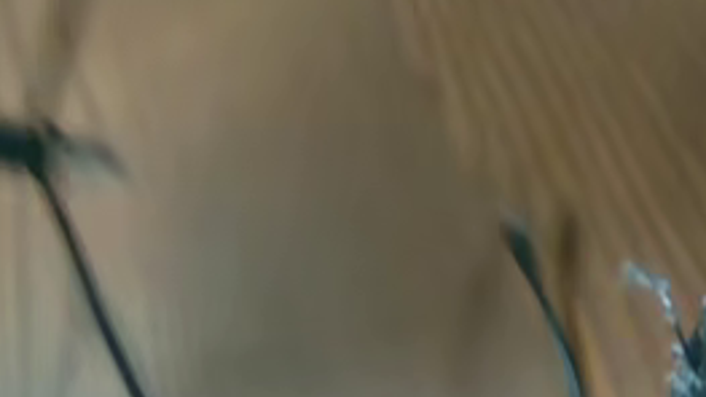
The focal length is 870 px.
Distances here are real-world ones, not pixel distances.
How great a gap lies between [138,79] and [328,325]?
0.664 ft

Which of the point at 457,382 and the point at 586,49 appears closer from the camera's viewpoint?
the point at 457,382

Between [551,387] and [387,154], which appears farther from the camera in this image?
[387,154]

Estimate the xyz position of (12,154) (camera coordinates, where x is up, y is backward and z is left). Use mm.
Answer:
(27, -534, 217)

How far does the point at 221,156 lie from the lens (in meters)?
0.483

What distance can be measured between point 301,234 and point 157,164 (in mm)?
104

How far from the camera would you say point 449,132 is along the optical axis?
44.7 centimetres

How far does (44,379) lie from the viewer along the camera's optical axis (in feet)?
1.530

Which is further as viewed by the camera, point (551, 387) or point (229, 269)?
point (229, 269)

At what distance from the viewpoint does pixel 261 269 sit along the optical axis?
17.76 inches

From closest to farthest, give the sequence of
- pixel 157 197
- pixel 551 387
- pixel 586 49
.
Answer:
pixel 551 387
pixel 586 49
pixel 157 197

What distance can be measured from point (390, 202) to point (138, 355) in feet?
0.500

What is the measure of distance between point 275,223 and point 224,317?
0.054 metres

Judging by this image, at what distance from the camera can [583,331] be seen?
39.5 cm

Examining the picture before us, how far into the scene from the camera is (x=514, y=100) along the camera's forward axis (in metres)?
0.443

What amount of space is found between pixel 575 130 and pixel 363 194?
10.6 cm

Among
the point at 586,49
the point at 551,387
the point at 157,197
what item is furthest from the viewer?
the point at 157,197

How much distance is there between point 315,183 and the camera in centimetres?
45.9

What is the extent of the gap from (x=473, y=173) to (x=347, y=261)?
0.246 ft

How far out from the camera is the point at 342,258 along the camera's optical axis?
17.33 inches

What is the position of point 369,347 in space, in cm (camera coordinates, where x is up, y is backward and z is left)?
(-6.8, -42.0, -0.6)

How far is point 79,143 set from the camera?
20.48 inches

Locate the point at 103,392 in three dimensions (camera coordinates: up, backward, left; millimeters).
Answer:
(-100, -452, 130)
